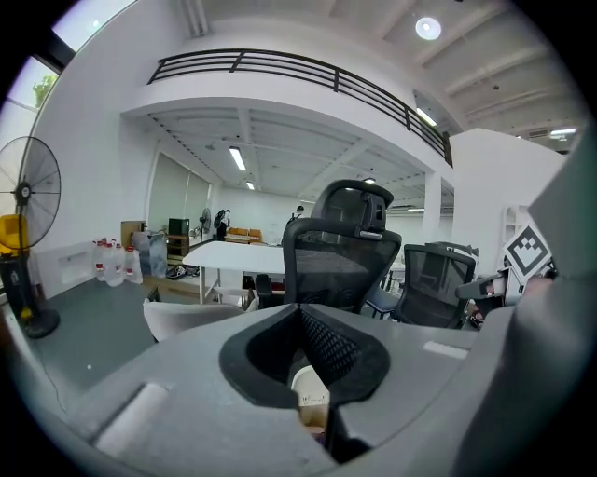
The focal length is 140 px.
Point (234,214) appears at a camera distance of 4.9 meters.
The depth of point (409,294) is 0.9 meters.
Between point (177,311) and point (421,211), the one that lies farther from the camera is point (421,211).
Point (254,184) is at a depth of 4.8 meters.
